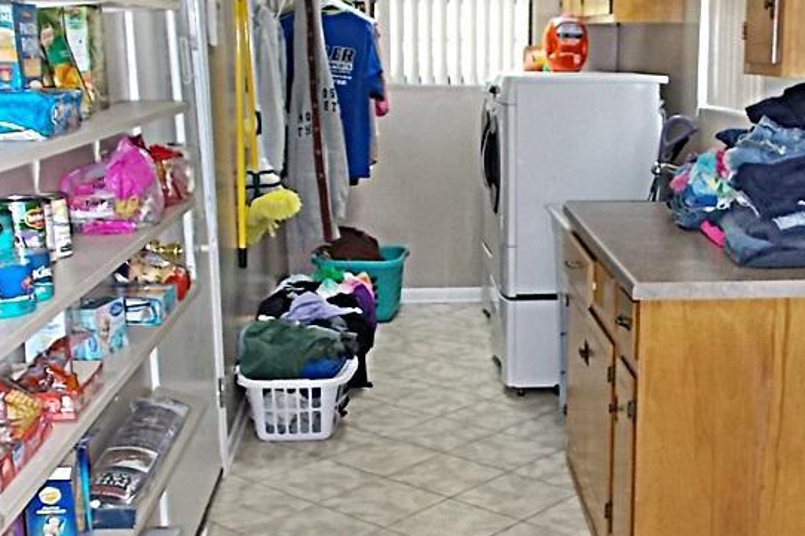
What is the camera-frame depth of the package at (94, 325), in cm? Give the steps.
Edge pixels: (101, 291), (100, 360)
Real span across the line of sight ≈ 13.0 cm
Apparent span = √((101 - 100)² + (360 - 291)²) = 69 px
Focal length ≈ 1140 px
Distance from the camera = focal length · real span / apparent span = 1140 · 13.0 / 69 = 214.8 cm
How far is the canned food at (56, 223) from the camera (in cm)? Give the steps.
Edge pixels: (55, 194), (61, 259)
Real span across the line of sight ≈ 12.4 cm
Apparent span = √((61 - 55)² + (259 - 194)²) = 65 px
Distance from the camera = focal length · real span / apparent span = 1140 · 12.4 / 65 = 217.5 cm
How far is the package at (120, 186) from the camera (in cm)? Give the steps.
Edge pixels: (63, 186), (162, 186)
Real span across the line of sight ≈ 19.3 cm
Apparent span = 162 - 63 = 99 px
Distance from the camera = focal length · real span / apparent span = 1140 · 19.3 / 99 = 222.2 cm
